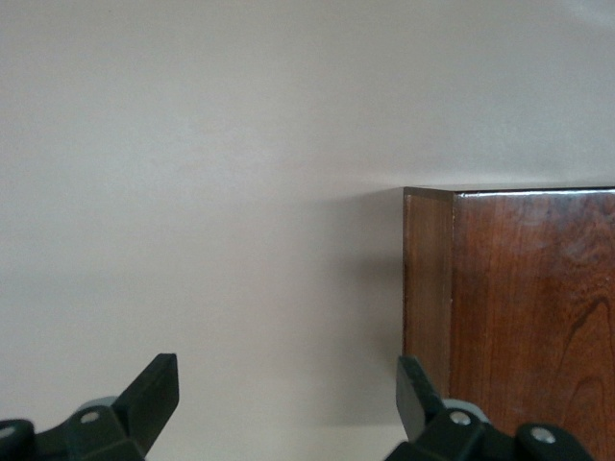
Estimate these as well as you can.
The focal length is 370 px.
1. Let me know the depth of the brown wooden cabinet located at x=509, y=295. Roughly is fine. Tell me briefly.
39cm.
